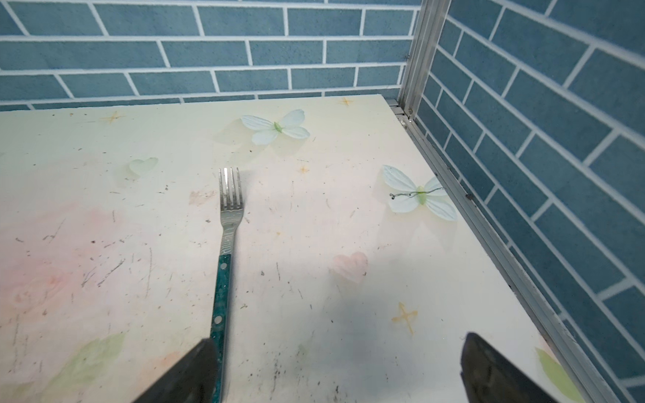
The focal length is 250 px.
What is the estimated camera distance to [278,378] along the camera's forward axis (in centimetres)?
19.1

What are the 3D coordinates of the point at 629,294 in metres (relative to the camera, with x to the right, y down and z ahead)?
(0.275, 0.078, 0.204)

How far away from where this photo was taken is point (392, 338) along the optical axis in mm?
211

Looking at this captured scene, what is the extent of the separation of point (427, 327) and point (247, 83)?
0.445 metres

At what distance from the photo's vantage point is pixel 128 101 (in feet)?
1.445

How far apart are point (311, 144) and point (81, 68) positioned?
0.361 m

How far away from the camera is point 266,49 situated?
1.381 ft

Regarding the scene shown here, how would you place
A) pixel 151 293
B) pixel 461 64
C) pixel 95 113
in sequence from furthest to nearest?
pixel 95 113, pixel 461 64, pixel 151 293

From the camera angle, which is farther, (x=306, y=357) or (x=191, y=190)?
(x=191, y=190)

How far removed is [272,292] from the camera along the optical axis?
0.235 meters

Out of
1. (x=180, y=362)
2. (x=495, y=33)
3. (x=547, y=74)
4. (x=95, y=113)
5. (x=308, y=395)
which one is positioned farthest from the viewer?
(x=95, y=113)

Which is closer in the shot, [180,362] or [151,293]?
[180,362]

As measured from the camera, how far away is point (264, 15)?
389 millimetres

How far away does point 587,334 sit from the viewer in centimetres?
23.7

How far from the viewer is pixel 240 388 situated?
187mm

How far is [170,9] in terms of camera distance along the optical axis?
36.7cm

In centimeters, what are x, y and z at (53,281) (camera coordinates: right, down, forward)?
(-24.5, 6.8, 23.9)

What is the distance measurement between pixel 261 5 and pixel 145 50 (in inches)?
7.35

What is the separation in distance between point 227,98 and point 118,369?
39.9cm

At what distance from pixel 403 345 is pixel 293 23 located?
0.442 m

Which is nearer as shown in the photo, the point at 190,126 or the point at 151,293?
the point at 151,293

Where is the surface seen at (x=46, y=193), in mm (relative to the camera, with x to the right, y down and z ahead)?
(-319, -9, 307)

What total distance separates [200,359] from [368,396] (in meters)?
0.155
